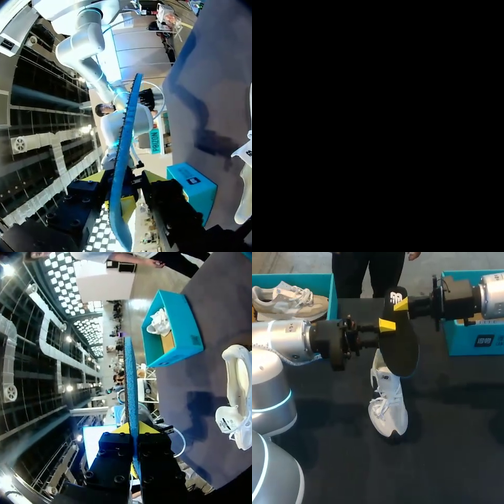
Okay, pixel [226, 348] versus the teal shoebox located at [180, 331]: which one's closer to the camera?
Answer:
Looks like pixel [226, 348].
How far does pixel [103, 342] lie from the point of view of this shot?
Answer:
The depth is 7.14 m.
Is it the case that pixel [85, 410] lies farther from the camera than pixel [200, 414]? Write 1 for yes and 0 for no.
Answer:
1
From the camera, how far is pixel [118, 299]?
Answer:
5.00 m from the camera.
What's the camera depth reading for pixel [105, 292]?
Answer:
Pixel [105, 292] sits about 4.42 m away.
